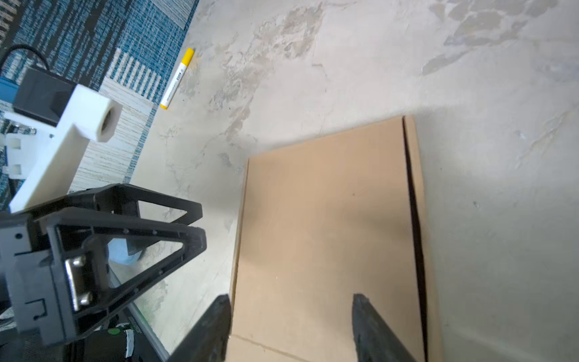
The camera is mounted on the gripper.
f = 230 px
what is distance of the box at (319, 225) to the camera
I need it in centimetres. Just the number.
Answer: 16.8
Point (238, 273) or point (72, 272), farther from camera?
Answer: point (238, 273)
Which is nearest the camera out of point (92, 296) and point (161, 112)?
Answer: point (92, 296)
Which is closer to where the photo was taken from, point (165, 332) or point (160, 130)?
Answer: point (165, 332)
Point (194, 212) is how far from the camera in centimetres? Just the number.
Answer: 24.8
